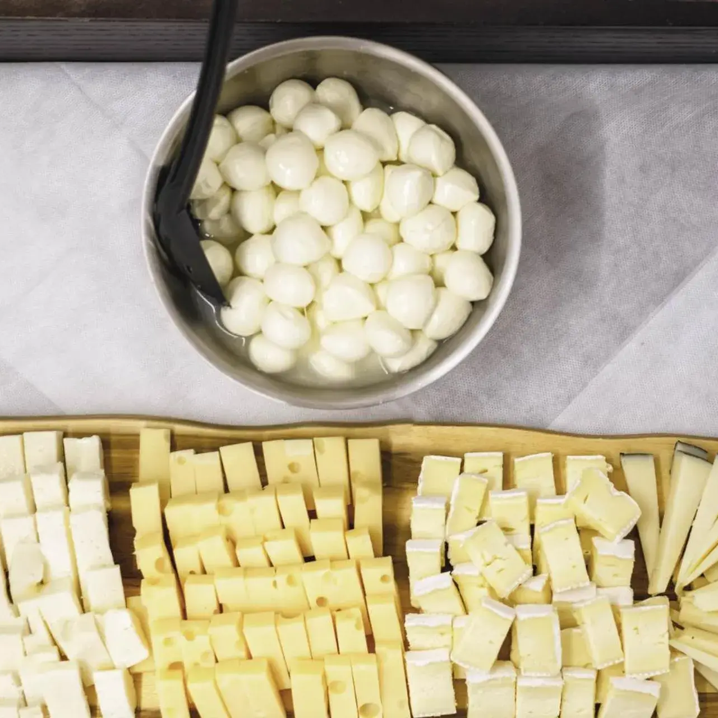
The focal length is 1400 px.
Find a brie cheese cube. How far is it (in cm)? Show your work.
Position in the image: (483, 636)
Edges: (465, 670), (502, 604)
Size in the image = sqrt((502 - 465)^2 + (670 - 604)^2) = 76 px
Real size ≈ 4.1 cm
Depth = focal length * real size / size in the image = 1400 * 4.1 / 76 = 75.5 cm
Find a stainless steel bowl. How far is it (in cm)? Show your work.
Position in the image: (374, 90)
Edges: (267, 396), (413, 57)
Size in the image = sqrt((413 - 267)^2 + (396 - 57)^2) = 369 px
Real size ≈ 19.5 cm
Depth = focal length * real size / size in the image = 1400 * 19.5 / 369 = 74.0 cm
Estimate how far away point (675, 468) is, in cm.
79.5
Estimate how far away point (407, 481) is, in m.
0.80
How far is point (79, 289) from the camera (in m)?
0.82
